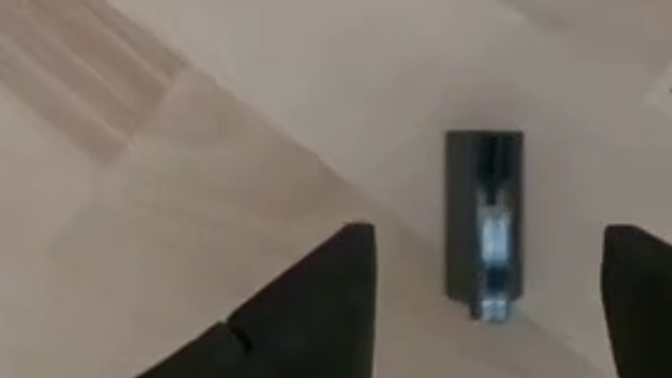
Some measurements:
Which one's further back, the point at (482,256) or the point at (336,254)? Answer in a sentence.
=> That would be the point at (482,256).
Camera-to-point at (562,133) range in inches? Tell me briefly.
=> Looks like 6.0 inches.
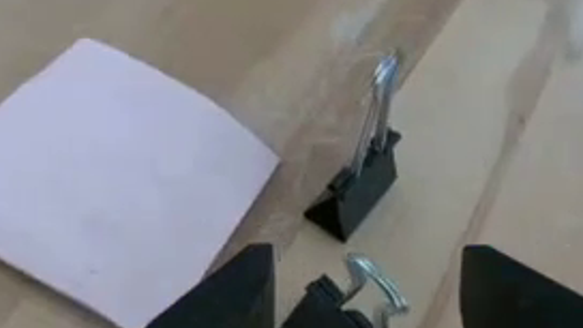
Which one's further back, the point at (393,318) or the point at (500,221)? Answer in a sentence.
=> That would be the point at (500,221).
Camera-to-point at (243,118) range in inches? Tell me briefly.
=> Looks like 8.9 inches.
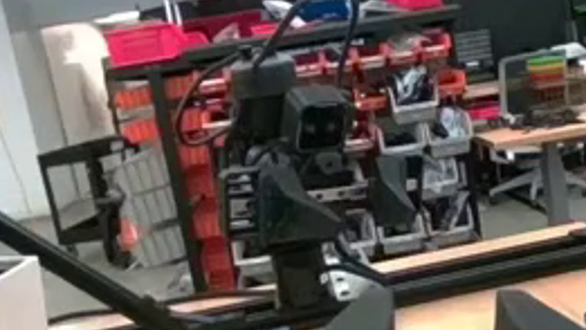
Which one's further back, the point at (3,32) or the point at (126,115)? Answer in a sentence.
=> That would be the point at (3,32).
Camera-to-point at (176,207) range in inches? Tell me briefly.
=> Looks like 107.4 inches.
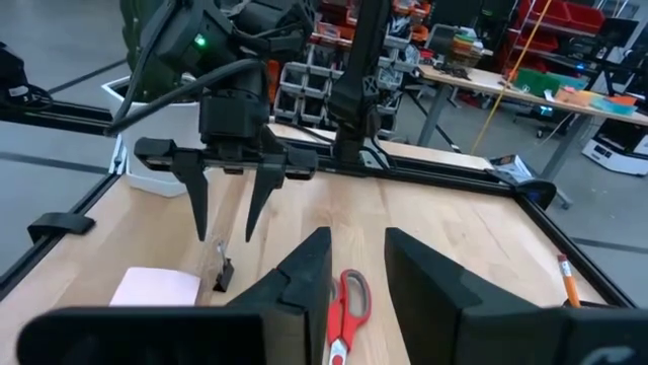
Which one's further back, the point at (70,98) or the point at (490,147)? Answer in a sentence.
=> That would be the point at (490,147).
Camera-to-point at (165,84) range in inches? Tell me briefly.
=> Looks like 16.3 inches.
